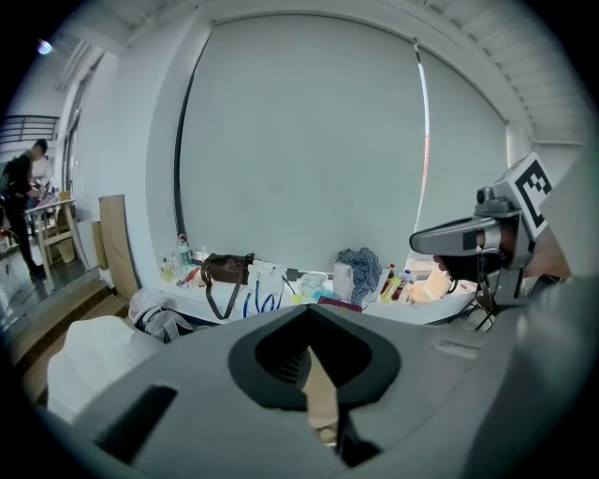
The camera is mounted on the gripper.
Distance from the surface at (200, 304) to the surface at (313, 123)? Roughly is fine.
approx 1344 millimeters
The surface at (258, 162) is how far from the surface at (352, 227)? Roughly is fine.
Straight line: 692 millimeters.
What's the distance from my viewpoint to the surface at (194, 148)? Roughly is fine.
The depth is 714 millimeters.
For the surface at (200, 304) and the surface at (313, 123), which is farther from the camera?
The surface at (200, 304) is the farther one.
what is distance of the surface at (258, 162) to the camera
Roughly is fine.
About 752 millimeters from the camera.
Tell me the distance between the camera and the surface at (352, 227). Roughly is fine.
Roughly 854 millimeters from the viewpoint.
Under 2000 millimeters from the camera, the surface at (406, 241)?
Yes
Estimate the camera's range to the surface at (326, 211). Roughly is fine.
It's roughly 833 millimeters from the lens.
